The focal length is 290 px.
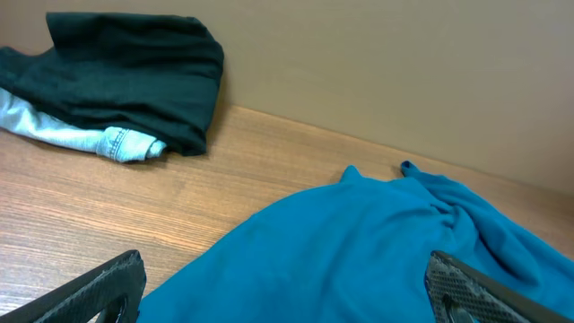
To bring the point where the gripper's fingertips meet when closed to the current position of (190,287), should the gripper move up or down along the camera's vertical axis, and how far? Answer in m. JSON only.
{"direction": "down", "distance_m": 0.072}

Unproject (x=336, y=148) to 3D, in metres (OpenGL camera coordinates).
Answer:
(0.096, 0.027, -0.568)

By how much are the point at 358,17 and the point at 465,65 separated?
227 millimetres

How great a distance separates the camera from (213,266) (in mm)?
269

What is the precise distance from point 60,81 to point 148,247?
0.269 metres

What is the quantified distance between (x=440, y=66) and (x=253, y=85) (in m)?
0.359

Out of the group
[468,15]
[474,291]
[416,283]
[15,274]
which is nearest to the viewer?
[474,291]

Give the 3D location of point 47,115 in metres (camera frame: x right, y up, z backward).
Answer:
(-0.290, 0.057, -0.349)

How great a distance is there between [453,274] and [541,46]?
64.7 cm

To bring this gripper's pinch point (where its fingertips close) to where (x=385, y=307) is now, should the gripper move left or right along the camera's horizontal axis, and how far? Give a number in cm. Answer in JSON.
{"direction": "right", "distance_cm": 9.9}

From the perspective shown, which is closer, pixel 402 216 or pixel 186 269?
pixel 186 269

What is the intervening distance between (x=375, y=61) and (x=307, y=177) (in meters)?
0.266

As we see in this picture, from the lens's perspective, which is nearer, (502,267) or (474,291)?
(474,291)

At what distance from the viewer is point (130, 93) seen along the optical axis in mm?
388

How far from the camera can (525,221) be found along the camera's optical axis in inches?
21.26

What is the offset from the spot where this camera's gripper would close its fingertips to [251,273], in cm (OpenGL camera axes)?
(-3.4, -7.3, -18.3)

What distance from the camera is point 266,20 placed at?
1.663 feet

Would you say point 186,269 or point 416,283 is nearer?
point 186,269

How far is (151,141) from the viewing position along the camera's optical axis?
1.191 ft

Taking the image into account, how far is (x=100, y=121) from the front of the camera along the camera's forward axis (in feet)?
1.157

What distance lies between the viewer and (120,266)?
0.267 ft

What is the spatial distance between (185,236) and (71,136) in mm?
188

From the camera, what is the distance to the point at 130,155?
0.348m

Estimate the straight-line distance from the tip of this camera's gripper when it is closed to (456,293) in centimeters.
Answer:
5.0

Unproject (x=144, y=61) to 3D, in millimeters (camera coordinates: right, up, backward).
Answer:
(-229, 162, -465)

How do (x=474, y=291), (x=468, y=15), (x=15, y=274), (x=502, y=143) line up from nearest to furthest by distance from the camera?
(x=474, y=291) < (x=15, y=274) < (x=468, y=15) < (x=502, y=143)

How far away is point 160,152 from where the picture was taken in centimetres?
36.9
